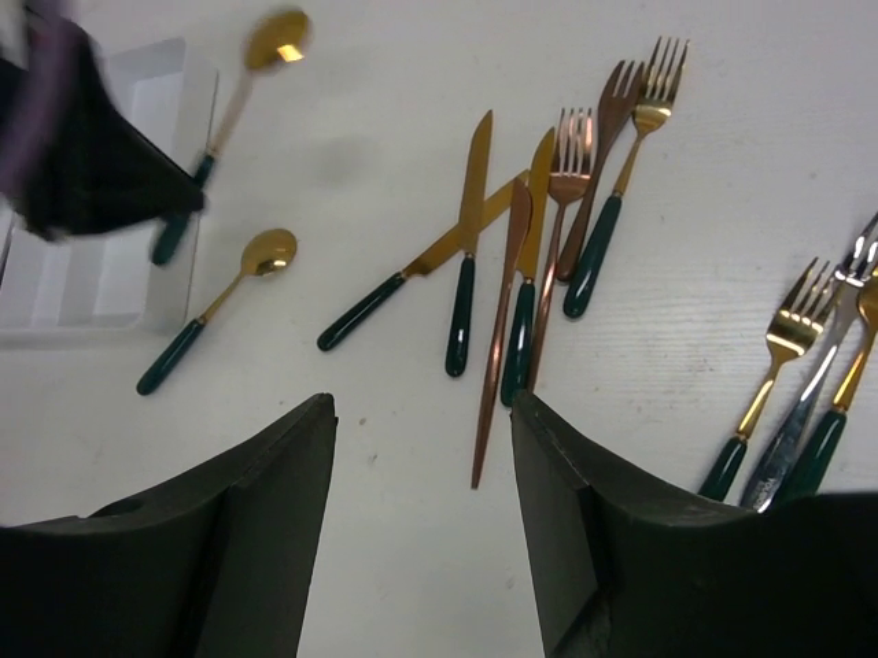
Question: To come at the dark green handle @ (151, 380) from its side facing the gripper, should you approach it from its right or left, in the camera's view?
Answer: right

Question: To push the dark green handle toward the gripper, which side of it should your hand go on, left or right, as seen from the camera?
Answer: left

